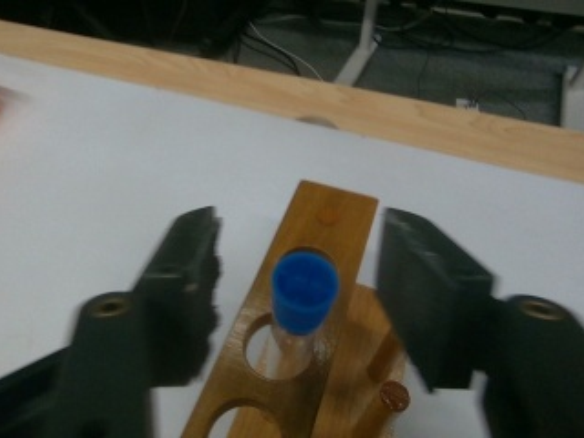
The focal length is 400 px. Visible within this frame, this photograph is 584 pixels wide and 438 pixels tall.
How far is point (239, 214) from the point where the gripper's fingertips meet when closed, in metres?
0.165

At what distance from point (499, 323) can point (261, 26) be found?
77.40 inches

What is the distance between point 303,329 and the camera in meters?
0.101

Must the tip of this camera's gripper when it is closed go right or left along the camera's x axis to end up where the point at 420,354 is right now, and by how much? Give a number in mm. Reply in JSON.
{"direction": "right", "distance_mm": 26}

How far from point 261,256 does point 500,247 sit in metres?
0.151

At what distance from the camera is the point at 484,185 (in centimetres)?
29.7

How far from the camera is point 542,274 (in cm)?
24.9

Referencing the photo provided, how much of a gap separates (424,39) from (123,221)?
176.5 cm

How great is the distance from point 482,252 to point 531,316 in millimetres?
206

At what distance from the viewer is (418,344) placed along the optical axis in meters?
0.080

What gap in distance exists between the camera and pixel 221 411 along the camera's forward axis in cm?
11.5

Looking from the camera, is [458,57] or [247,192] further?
[458,57]

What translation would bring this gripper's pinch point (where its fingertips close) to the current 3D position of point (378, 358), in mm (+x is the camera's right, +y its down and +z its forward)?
(39, 56, 67)

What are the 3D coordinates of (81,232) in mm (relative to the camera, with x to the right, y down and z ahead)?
(-145, 9, 260)

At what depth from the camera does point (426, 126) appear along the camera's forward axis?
1.219 ft

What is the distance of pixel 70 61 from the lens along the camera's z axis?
44.4 cm

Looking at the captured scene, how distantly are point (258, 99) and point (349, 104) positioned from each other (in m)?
0.090

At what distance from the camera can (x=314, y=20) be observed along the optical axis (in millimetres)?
1759

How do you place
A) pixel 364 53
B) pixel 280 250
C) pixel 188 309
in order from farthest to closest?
1. pixel 364 53
2. pixel 280 250
3. pixel 188 309

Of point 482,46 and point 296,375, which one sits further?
point 482,46

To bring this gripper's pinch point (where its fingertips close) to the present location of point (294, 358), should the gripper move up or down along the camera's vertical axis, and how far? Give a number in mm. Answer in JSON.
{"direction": "down", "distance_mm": 35}

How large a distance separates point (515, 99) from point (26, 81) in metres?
1.525

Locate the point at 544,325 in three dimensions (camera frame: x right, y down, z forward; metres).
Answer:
(0.040, 0.017, 0.067)

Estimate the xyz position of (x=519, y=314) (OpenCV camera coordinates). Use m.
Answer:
(0.038, 0.016, 0.069)

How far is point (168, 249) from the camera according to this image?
81 millimetres

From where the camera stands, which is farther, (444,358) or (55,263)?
(55,263)

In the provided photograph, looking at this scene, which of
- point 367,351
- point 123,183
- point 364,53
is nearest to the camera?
point 367,351
